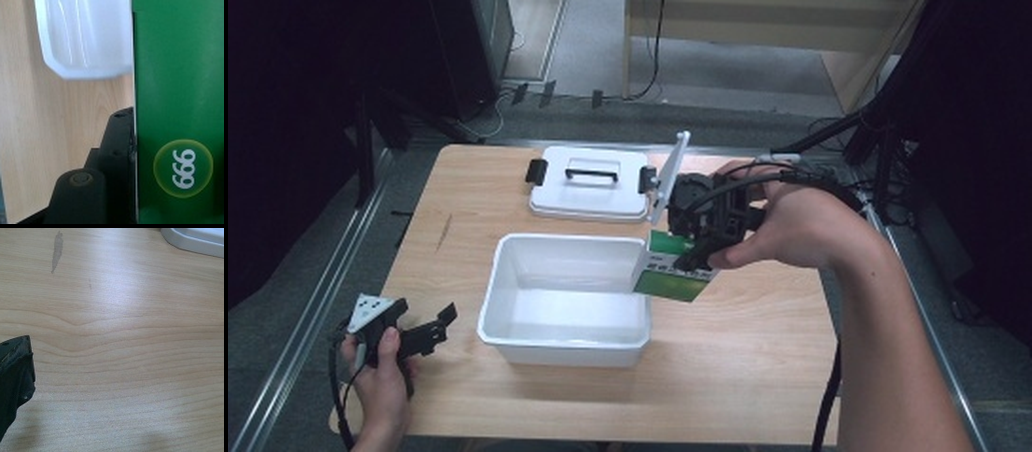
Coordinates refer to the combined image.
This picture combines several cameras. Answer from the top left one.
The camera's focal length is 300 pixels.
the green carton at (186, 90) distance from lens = 8.0 cm
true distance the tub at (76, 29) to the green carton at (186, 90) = 28.9 cm
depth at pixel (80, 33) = 34.9 cm
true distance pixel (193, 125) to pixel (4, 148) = 32.1 cm
